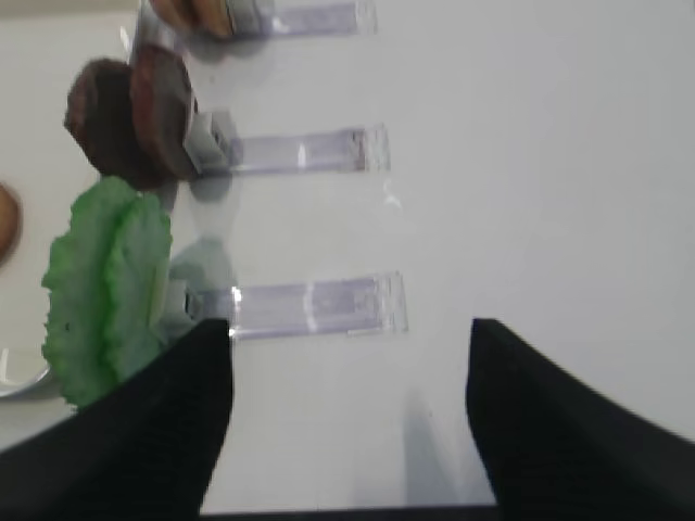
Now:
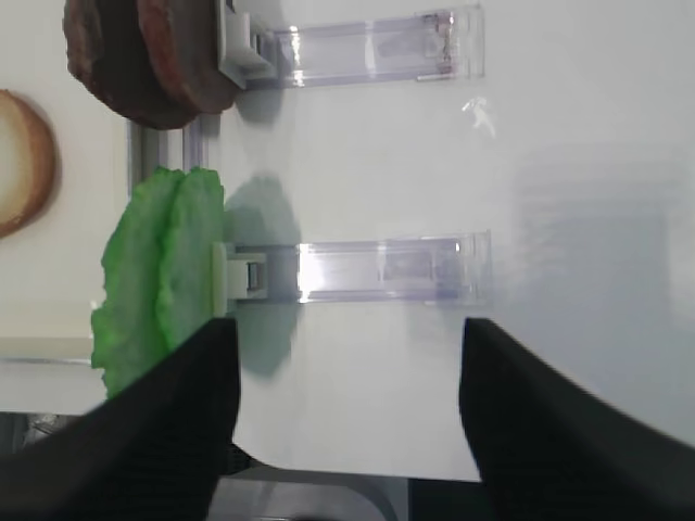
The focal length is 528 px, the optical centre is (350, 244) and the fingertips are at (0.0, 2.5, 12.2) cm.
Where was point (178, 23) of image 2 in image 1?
[159, 95]
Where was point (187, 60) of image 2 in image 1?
[161, 122]
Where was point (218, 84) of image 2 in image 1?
[181, 154]
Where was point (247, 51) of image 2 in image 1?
[207, 137]
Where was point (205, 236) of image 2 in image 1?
[153, 250]
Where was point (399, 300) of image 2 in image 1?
[324, 334]
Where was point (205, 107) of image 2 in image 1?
[168, 162]
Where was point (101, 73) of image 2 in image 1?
[89, 129]
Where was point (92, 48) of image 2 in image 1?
[88, 108]
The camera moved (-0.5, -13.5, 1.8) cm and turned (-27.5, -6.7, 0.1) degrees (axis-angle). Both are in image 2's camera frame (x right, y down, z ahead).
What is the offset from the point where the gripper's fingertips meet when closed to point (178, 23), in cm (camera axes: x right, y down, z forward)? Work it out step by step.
Same point in image 1: (159, 95)
Lens distortion: small
With the camera's turn undone = (159, 95) rotated by (27.5, 6.7, -0.1) degrees = (179, -237)
Parallax in y = -237 − 23 = -260 px
Pixels from centre = -237 − 244 = -481 px
Depth = (focal length × move down − pixels from centre × move ahead) ÷ parallax = (528 × (-13.5) − (-481) × 1.8) ÷ (-260) = (-7128 − (-865.8)) ÷ (-260) = -6262.2 ÷ (-260) = 24.1 cm
Right of the camera = (x − centre x) × depth ÷ focal length = (178 − 350) × 24.1 ÷ 528 = -7.9 cm
Down from the camera = (y − centre y) × depth ÷ focal length = (23 − 244) × 24.1 ÷ 528 = -10.1 cm
From the fingertips = (right, down, depth) − fingertips = (-7.9, -10.1, 24.1) − (0.0, 2.5, 12.2) = (-7.9, -12.6, 11.9) cm
If I closed now, would that point be between the fingertips? no
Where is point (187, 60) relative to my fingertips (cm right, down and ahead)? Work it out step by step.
Same point in image 1: (161, 122)
Lens distortion: small
With the camera's turn undone = (161, 122) rotated by (27.5, 6.7, -0.1) degrees = (188, -194)
Parallax in y = -194 − 60 = -254 px
Pixels from centre = -194 − 244 = -438 px
Depth = (focal length × move down − pixels from centre × move ahead) ÷ parallax = (528 × (-13.5) − (-438) × 1.8) ÷ (-254) = (-7128 − (-788.4)) ÷ (-254) = -6339.6 ÷ (-254) = 25.0 cm
Right of the camera = (x − centre x) × depth ÷ focal length = (187 − 350) × 25.0 ÷ 528 = -7.7 cm
Down from the camera = (y − centre y) × depth ÷ focal length = (60 − 244) × 25.0 ÷ 528 = -8.7 cm
From the fingertips = (right, down, depth) − fingertips = (-7.7, -8.7, 25.0) − (0.0, 2.5, 12.2) = (-7.7, -11.2, 12.8) cm
If I closed now, would that point be between the fingertips? no
